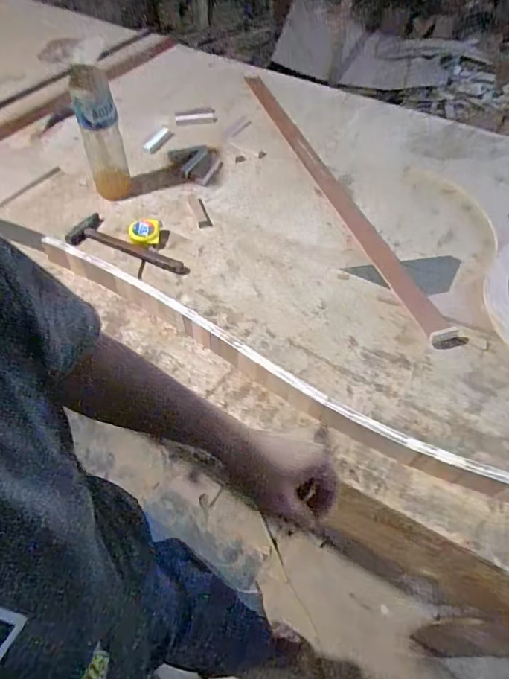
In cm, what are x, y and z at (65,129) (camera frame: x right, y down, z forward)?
(-54.6, -60.6, 129.9)

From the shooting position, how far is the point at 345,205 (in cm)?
115.6

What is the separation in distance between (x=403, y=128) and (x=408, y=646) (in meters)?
1.504

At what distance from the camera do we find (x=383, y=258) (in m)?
1.019

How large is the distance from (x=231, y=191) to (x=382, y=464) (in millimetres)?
766

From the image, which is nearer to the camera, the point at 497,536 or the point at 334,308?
the point at 497,536

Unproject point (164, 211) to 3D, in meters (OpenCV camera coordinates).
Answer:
(-0.222, -0.313, 1.101)

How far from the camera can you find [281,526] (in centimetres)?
142.9

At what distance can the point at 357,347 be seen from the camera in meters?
0.873

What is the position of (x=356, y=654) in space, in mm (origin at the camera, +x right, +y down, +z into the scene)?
(283, 870, 1243)

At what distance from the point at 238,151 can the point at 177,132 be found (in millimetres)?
191

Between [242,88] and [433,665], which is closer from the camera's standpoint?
[433,665]

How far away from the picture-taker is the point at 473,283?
0.958 m

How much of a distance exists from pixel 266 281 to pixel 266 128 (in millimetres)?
593

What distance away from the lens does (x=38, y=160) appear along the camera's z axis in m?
1.191

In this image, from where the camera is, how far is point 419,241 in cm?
106.7

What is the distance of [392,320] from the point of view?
90.9cm

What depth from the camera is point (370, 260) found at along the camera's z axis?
3.322ft

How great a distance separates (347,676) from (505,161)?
1510 millimetres

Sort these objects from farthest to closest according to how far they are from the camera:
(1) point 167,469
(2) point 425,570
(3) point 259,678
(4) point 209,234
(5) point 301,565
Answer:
(1) point 167,469 → (5) point 301,565 → (3) point 259,678 → (4) point 209,234 → (2) point 425,570

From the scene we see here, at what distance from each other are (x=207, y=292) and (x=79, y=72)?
0.495m

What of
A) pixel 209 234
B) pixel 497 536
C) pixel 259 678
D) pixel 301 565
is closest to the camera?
pixel 497 536

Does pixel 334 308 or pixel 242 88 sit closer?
pixel 334 308
